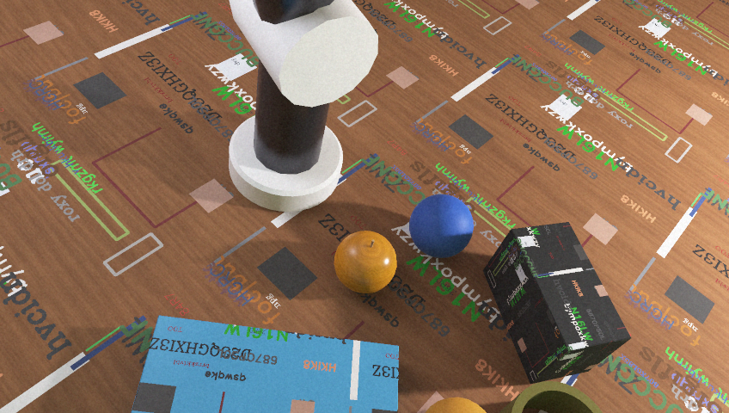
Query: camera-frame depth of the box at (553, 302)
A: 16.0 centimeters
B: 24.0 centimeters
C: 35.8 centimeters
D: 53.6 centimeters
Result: D
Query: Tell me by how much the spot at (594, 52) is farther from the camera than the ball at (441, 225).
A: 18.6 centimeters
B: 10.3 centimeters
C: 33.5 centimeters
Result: C
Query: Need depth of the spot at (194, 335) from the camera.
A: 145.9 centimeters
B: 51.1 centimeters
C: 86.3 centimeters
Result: B
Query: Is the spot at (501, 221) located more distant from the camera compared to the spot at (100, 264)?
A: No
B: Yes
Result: B
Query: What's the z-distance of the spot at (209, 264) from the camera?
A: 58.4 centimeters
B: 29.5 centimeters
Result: A
